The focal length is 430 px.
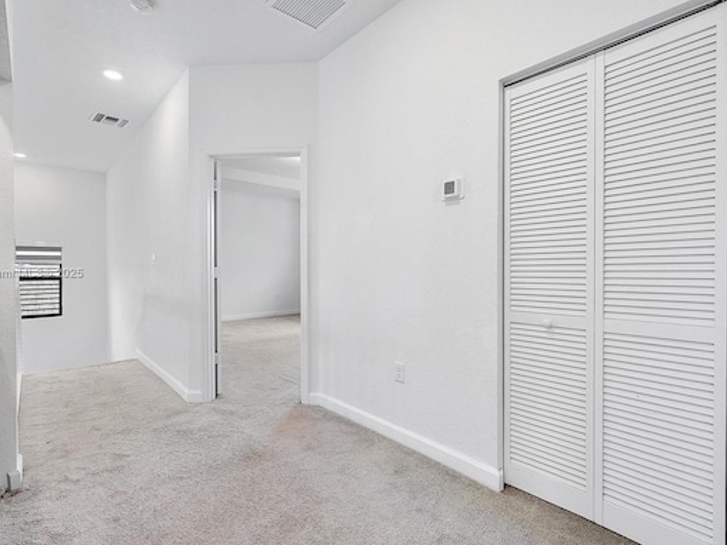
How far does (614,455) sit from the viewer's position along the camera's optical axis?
5.68 feet

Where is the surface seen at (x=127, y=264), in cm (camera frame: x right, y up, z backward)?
(-309, 10, -553)

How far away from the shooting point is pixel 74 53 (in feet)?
10.2

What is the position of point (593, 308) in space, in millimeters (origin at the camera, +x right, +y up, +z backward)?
(954, -152, -1786)

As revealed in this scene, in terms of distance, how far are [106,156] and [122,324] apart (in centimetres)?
238

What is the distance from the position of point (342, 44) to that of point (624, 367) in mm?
2624

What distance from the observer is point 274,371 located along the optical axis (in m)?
4.28

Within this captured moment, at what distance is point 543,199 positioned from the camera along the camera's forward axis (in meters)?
1.94

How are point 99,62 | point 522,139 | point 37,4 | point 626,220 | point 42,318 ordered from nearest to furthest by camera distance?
point 626,220 < point 522,139 < point 37,4 < point 99,62 < point 42,318

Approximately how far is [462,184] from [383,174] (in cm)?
62

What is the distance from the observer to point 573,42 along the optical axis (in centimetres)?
178

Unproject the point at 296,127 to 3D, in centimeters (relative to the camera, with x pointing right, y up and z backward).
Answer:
(-51, 110, -324)

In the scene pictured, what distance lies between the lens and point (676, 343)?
5.16 ft

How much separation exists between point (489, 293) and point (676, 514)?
108cm

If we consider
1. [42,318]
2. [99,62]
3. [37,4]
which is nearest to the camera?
[37,4]

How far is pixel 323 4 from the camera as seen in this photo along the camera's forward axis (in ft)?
8.29

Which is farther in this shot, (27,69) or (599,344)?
(27,69)

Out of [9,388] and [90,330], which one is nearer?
[9,388]

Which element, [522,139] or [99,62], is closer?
[522,139]

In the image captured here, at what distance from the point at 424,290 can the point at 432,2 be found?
1.58 metres

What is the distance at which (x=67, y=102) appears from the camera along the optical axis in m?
4.02

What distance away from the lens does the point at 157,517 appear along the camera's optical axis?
1.81 metres

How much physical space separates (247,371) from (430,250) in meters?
2.70
